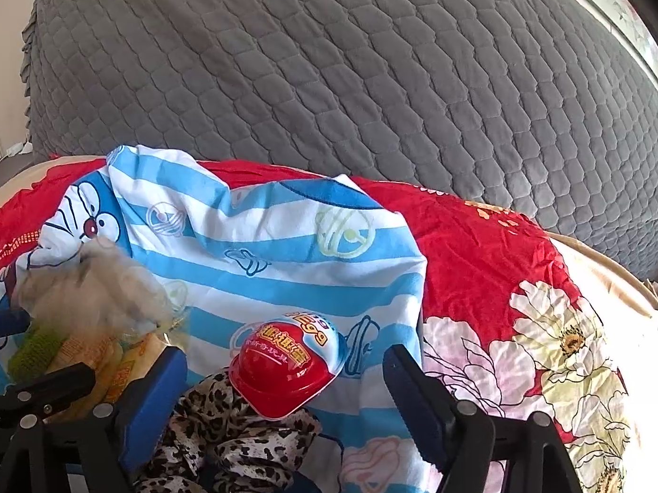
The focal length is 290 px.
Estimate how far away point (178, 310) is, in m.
0.197
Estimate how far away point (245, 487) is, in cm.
9.8
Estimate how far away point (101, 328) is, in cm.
15.3
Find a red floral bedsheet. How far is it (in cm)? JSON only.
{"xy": [503, 262], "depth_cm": 23.1}
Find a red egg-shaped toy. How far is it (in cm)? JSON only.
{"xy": [290, 370], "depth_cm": 12.4}
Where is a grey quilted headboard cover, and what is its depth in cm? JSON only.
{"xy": [337, 58], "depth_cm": 33.5}
